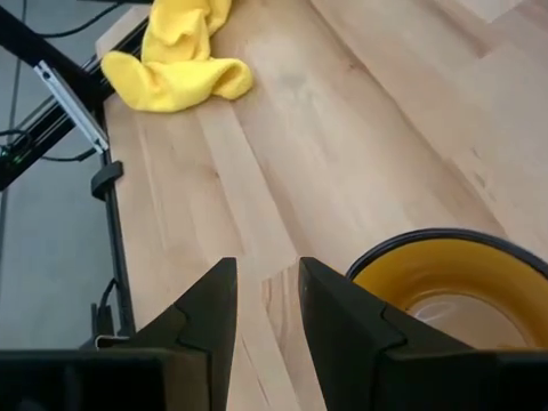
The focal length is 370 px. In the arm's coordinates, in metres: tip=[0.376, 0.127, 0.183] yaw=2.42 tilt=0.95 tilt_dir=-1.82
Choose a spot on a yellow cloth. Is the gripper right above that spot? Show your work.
Yellow cloth: at (163, 85)
Spot straight below the gripper: (404, 339)
Error right in the image ≈ -0.238 m
Error up in the image ≈ 0.335 m
Image right, in the arm's axes = (cos(yaw), sin(yaw)) = (cos(2.42), sin(2.42)) = (-0.751, 0.661)
Image up, in the arm's axes = (-sin(yaw), cos(yaw)) = (-0.661, -0.751)
Move = error right · image right + error up · image up = -0.238 · (-0.751, 0.661) + 0.335 · (-0.661, -0.751) = (-0.043, -0.409) m
New position = tip + move = (0.376, 0.127) + (-0.043, -0.409) = (0.333, -0.282) m
Distance to move = √((-0.043)² + (-0.409)²) = 0.411 m
Lined up (within 0.02 m)? 0.411 ≥ 0.02, so no
